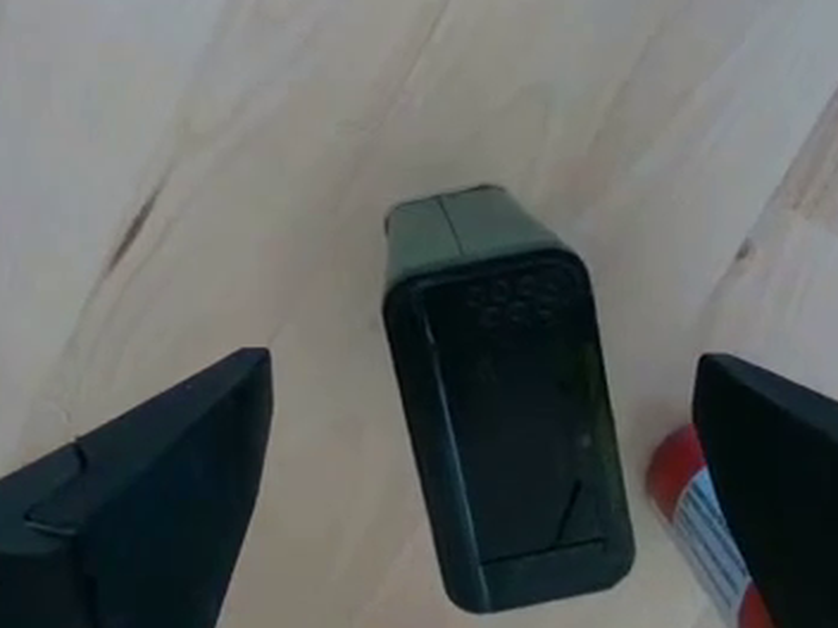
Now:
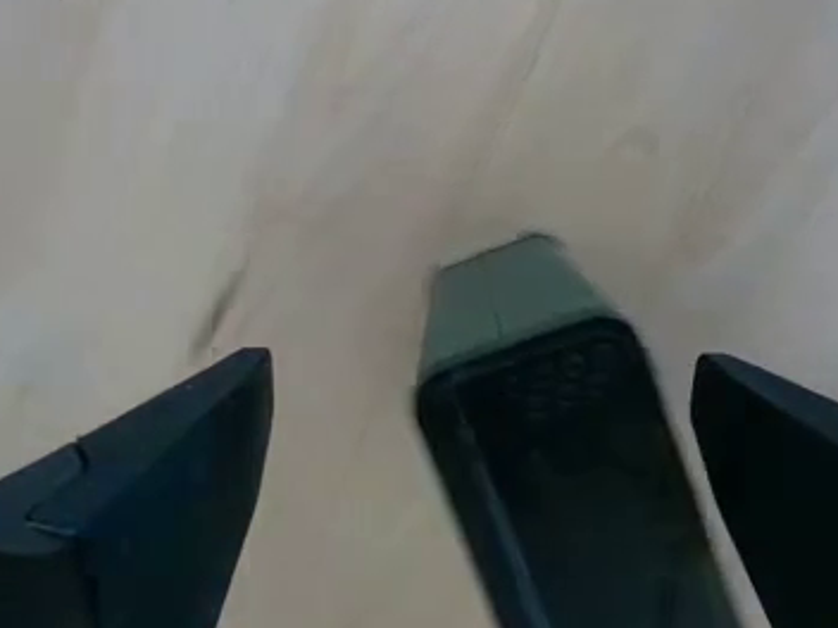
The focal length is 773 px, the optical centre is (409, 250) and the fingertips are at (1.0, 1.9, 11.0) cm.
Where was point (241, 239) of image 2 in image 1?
[161, 159]
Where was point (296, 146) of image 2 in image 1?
[219, 73]
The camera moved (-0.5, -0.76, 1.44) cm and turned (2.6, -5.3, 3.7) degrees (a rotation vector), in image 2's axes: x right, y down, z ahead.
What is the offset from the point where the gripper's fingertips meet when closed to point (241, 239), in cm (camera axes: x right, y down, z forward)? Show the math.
Match in image 1: (161, 159)
Lens distortion: small
Without the rotation = (161, 159) rotated by (-2.6, 5.3, -3.7) degrees = (235, 210)
Parallax in y = 210 − 239 = -29 px
Pixels from centre = 210 − 250 = -40 px
Depth = (focal length × move down − pixels from centre × move ahead) / parallax = (773 × (-0.76) − (-40) × 1.44) / (-29) = (-587.48 − (-57.6)) / (-29) = -529.88 / (-29) = 18.3 cm
Right of the camera = (x − centre x) × depth / focal length = (241 − 409) × 18.3 / 773 = -4.0 cm
Down from the camera = (y − centre y) × depth / focal length = (239 − 250) × 18.3 / 773 = -0.3 cm
From the fingertips = (right, down, depth) − fingertips = (-4.0, -0.3, 18.3) − (1.0, 1.9, 11.0) = (-5.0, -2.2, 7.3) cm
Between the fingers? no
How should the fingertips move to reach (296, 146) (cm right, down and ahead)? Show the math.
Match in image 1: (219, 73)
Lens distortion: small
Without the rotation = (219, 73) rotated by (-2.6, 5.3, -3.7) degrees = (285, 122)
Parallax in y = 122 − 146 = -24 px
Pixels from centre = 122 − 250 = -128 px
Depth = (focal length × move down − pixels from centre × move ahead) / parallax = (773 × (-0.76) − (-128) × 1.44) / (-24) = (-587.48 − (-184.32)) / (-24) = -403.16 / (-24) = 16.8 cm
Right of the camera = (x − centre x) × depth / focal length = (296 − 409) × 16.8 / 773 = -2.5 cm
Down from the camera = (y − centre y) × depth / focal length = (146 − 250) × 16.8 / 773 = -2.3 cm
From the fingertips = (right, down, depth) − fingertips = (-2.5, -2.3, 16.8) − (1.0, 1.9, 11.0) = (-3.5, -4.2, 5.8) cm
Between the fingers? no
